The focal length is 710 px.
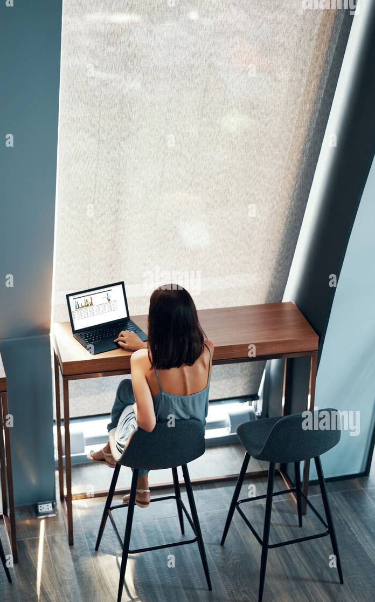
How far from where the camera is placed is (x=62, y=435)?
4034mm

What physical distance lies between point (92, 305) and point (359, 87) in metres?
1.63

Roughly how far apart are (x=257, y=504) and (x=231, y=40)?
240 centimetres

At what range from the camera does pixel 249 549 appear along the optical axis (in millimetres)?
3557

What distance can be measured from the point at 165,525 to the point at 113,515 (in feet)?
0.93

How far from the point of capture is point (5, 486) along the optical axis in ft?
11.6

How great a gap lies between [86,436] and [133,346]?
38.8 inches

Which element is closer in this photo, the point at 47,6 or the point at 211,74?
the point at 47,6

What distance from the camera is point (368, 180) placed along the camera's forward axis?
10.9ft

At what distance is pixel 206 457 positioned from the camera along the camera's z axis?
13.8ft

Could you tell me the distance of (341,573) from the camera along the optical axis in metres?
3.38

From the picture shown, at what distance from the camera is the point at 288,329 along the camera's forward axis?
3671mm

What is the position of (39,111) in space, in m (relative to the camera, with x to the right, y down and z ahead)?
(-0.62, -0.79, 2.95)

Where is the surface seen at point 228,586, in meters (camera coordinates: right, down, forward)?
(0.19, 1.35, 3.33)

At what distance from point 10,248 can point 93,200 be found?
0.46 meters

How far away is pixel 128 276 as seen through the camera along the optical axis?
12.1 ft

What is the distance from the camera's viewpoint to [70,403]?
3.99 meters

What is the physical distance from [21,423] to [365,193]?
2064mm

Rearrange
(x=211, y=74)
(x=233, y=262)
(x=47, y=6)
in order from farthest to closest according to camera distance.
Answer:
(x=233, y=262) > (x=211, y=74) > (x=47, y=6)

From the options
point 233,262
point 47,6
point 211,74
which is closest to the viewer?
point 47,6

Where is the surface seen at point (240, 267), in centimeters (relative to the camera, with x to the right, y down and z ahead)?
(29, -18, 386)

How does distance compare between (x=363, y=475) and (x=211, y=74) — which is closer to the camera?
(x=211, y=74)

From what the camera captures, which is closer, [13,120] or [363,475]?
[13,120]
